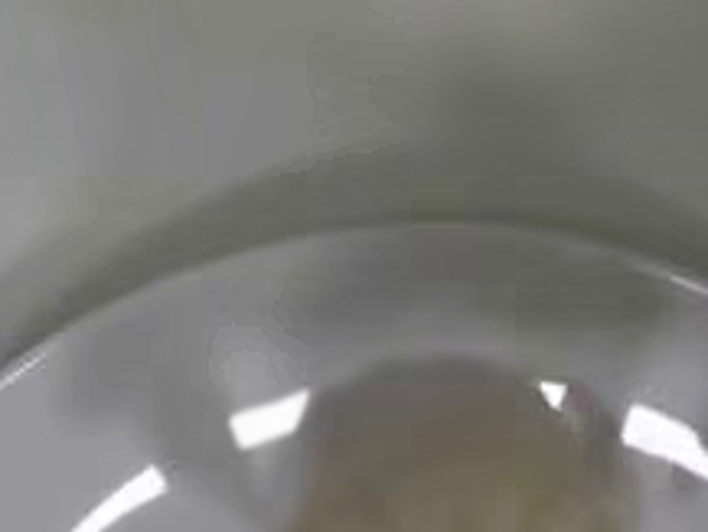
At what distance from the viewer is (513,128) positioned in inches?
10.23

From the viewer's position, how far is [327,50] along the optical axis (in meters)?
0.259

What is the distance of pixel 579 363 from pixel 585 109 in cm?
6.4

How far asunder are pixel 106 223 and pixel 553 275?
0.341 feet

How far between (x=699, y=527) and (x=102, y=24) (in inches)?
7.22

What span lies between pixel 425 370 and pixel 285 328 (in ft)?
0.111

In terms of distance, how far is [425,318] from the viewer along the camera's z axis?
0.772 feet

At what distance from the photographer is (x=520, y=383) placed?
0.248 m

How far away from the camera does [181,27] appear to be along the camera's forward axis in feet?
0.848

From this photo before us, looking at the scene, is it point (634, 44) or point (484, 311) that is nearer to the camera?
point (484, 311)

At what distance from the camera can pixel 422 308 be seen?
0.235 metres

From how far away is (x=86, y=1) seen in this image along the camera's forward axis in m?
0.258

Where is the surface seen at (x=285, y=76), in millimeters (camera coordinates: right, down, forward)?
(-16, -44, 258)

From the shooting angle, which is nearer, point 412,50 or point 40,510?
point 40,510

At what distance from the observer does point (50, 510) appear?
23.2 centimetres

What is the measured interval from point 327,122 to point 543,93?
0.172 feet

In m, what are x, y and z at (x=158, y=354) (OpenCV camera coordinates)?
(-0.041, 0.019, 0.230)

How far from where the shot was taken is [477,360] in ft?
0.787

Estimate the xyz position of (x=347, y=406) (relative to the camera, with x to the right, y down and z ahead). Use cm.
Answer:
(-0.1, 3.2, 24.0)

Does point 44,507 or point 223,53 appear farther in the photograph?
point 223,53

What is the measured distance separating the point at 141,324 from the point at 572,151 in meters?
0.110
